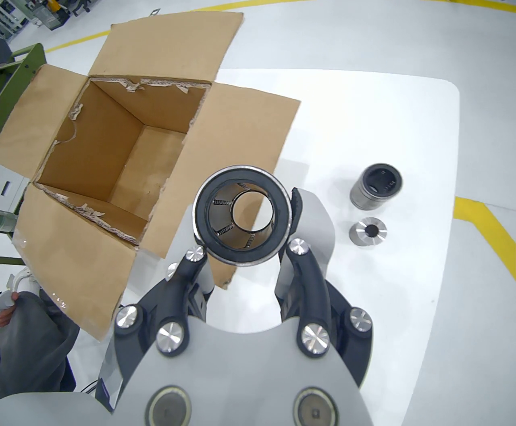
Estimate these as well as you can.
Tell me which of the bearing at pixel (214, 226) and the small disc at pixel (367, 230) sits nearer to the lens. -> The bearing.
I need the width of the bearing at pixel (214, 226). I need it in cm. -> 5.1 centimetres.
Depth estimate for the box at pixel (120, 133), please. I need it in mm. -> 440 millimetres.
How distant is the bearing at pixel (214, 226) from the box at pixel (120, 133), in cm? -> 47.7 centimetres.
